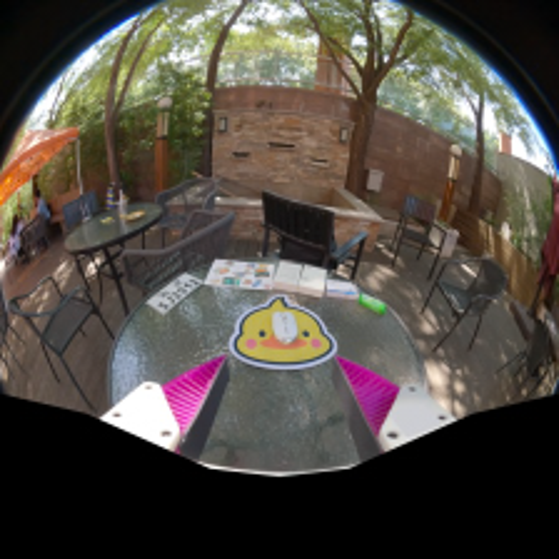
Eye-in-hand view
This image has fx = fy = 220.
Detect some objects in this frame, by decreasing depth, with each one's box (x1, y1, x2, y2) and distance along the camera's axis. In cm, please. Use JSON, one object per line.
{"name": "black chair", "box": [392, 195, 447, 280], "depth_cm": 337.0}
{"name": "lamp post", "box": [155, 97, 172, 192], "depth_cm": 236.3}
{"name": "black chair", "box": [155, 177, 220, 247], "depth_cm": 221.6}
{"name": "black chair", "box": [262, 190, 367, 280], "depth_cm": 114.4}
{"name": "gray wicker chair", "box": [122, 210, 235, 294], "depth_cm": 86.8}
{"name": "colorful sticker sheet", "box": [205, 260, 275, 289], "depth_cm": 69.1}
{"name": "green plastic object", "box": [359, 292, 387, 314], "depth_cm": 61.6}
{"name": "white number card", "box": [147, 272, 202, 314], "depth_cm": 58.2}
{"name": "white computer mouse", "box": [272, 312, 297, 344], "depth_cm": 48.8}
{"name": "round glass table", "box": [107, 284, 424, 474], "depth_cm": 33.0}

